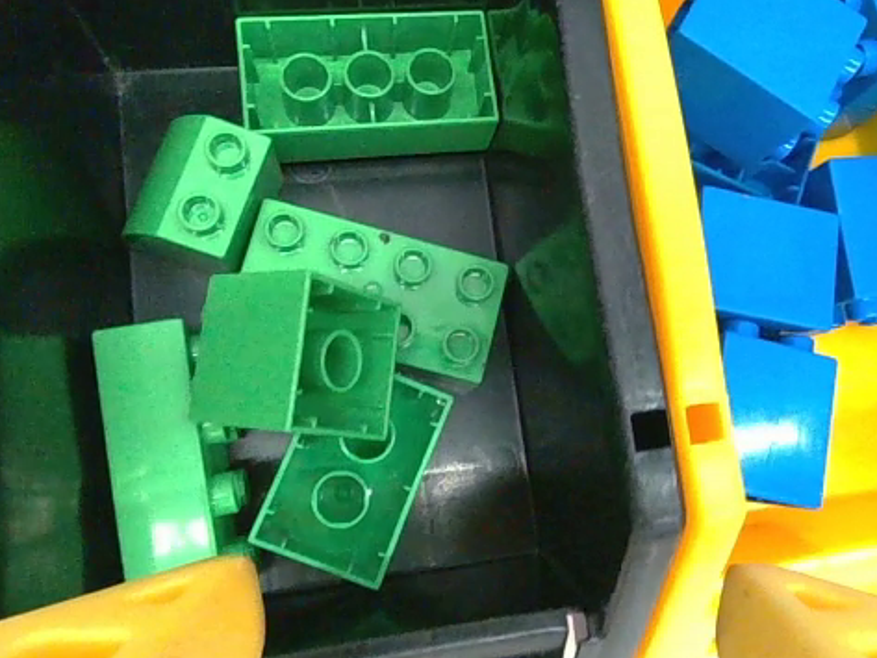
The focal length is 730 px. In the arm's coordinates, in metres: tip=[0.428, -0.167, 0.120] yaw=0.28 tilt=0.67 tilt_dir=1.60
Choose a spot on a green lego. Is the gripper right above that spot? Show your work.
Green lego: pixel (338, 503)
Where the gripper would land: (413, 535)
Gap right in the image: about -0.020 m
Gap up in the image: about 0.009 m
Image right, in the arm's axes = (cos(yaw), sin(yaw)) = (cos(0.28), sin(0.28)) = (0.961, 0.276)
Image up, in the arm's axes = (-sin(yaw), cos(yaw)) = (-0.276, 0.961)
Move = gap right * image right + gap up * image up = -0.020 * (0.961, 0.276) + 0.009 * (-0.276, 0.961) = (-0.022, 0.003) m
Target = tip + move = (0.428, -0.167) + (-0.022, 0.003) = (0.406, -0.164) m
Distance to move = sqrt((-0.022)^2 + 0.003^2) = 0.022 m
Lined up (within 0.02 m)? 0.022 >= 0.02, so no
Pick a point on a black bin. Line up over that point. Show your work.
Black bin: pixel (75, 6)
Where the gripper would land: (413, 535)
Gap right in the image: about -0.084 m
Gap up in the image: about 0.121 m
Image right, in the arm's axes = (cos(yaw), sin(yaw)) = (cos(0.28), sin(0.28)) = (0.961, 0.276)
Image up, in the arm's axes = (-sin(yaw), cos(yaw)) = (-0.276, 0.961)
Move = gap right * image right + gap up * image up = -0.084 * (0.961, 0.276) + 0.121 * (-0.276, 0.961) = (-0.114, 0.093) m
Target = tip + move = (0.428, -0.167) + (-0.114, 0.093) = (0.314, -0.074) m
Distance to move = sqrt((-0.114)^2 + 0.093^2) = 0.147 m
Lined up already (within 0.02 m)? 0.147 >= 0.02, so no
